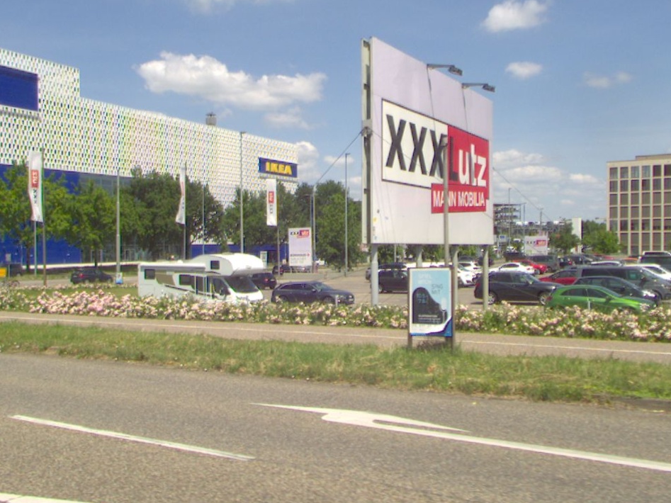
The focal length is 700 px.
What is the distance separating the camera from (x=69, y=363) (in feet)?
34.4

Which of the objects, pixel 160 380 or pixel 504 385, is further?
pixel 160 380

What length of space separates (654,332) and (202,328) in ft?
27.4

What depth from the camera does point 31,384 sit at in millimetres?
8617

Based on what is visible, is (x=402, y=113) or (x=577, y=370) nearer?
(x=577, y=370)

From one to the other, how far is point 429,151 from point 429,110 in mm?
961

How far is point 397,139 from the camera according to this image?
15.9 m

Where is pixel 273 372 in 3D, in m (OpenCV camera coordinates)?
(-0.84, 1.57, 9.31)

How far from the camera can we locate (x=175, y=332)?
492 inches

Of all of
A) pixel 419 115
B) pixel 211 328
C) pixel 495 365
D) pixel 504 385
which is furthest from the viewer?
pixel 419 115

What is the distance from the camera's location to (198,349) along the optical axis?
34.8 ft

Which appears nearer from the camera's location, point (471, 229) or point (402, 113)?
point (402, 113)

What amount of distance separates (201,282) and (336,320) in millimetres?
19169

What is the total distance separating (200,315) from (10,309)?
7.18m

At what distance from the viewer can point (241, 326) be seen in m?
14.6

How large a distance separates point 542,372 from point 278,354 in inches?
145

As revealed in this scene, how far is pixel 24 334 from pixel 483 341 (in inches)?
328

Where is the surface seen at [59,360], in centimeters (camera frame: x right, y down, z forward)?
(-432, 165, 1067)

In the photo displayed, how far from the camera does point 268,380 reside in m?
8.93

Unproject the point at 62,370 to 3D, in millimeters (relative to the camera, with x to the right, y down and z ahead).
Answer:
(-3864, 1622, 9639)

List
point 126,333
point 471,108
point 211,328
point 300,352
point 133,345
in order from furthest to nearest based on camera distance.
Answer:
point 471,108, point 211,328, point 126,333, point 133,345, point 300,352

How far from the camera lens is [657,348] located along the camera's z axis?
35.8ft

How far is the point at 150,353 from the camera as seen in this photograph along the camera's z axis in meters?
10.7
